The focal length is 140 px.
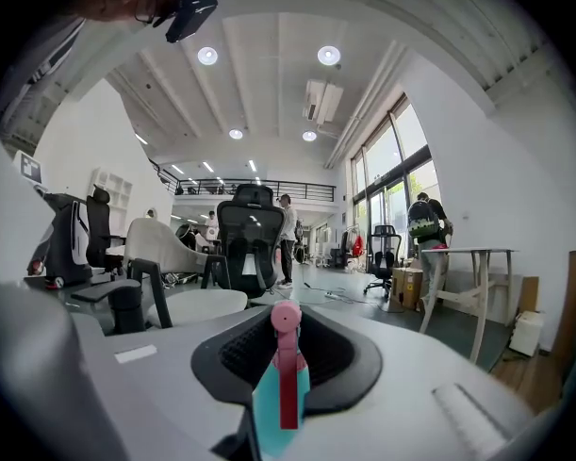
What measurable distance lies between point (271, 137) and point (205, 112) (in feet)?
10.602

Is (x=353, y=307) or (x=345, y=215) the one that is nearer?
(x=353, y=307)

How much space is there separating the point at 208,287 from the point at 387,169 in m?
4.882

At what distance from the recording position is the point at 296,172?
20.675ft

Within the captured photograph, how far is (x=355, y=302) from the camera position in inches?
69.72

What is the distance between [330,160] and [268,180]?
2.930 meters

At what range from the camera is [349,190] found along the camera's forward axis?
5.125 metres

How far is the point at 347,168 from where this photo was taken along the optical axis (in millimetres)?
5224

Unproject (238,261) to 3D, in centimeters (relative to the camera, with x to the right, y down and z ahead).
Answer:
(-37.1, 23.5, 102.9)

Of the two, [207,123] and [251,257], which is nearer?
[251,257]

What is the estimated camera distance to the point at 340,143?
15.668 feet

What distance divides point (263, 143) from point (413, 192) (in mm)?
6399

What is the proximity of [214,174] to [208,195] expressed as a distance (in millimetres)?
1629

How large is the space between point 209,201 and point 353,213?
6.068 metres

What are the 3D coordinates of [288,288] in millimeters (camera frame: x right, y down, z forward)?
(15, 1001, 2321)

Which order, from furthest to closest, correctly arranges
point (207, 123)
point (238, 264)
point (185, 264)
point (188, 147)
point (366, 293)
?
point (188, 147) > point (207, 123) > point (366, 293) > point (238, 264) > point (185, 264)

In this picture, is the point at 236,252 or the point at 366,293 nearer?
the point at 236,252

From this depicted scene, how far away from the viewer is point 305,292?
2.157 metres

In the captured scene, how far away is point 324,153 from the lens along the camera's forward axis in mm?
6325

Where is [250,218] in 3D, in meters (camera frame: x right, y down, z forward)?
(-0.283, -0.092, 1.046)

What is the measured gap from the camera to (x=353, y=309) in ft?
4.999

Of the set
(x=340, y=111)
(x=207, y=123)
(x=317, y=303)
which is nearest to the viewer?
(x=317, y=303)

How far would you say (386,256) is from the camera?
194.7 cm
